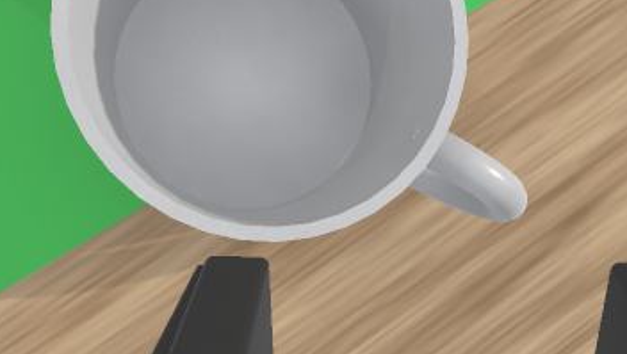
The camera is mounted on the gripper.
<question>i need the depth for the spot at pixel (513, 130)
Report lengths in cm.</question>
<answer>about 24.9 cm</answer>
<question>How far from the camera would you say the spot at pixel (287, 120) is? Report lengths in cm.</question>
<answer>about 23.1 cm</answer>
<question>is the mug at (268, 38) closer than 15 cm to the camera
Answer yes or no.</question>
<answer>no</answer>
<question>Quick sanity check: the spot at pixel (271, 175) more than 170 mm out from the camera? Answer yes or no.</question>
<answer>yes</answer>
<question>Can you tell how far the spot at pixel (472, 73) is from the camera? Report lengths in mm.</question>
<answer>about 247 mm</answer>
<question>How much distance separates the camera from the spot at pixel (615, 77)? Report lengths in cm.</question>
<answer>about 25.4 cm</answer>
